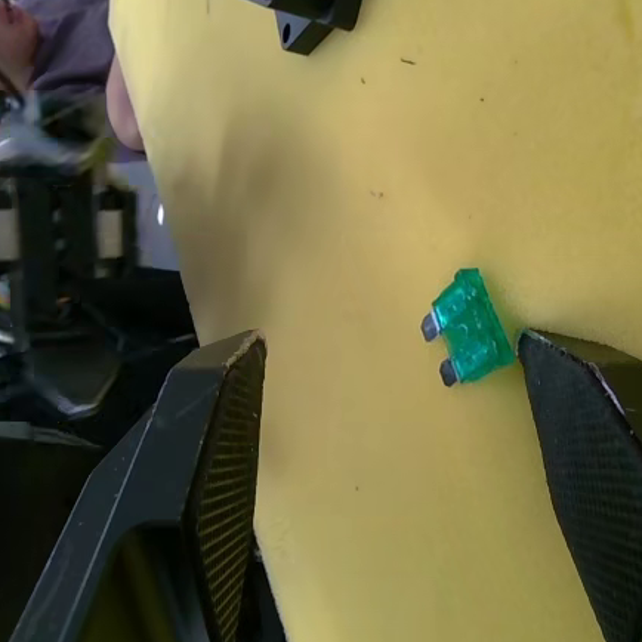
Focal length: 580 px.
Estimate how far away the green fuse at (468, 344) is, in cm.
11.0
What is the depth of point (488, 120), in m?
0.11
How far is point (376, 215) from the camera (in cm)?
13.8
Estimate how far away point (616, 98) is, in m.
0.09
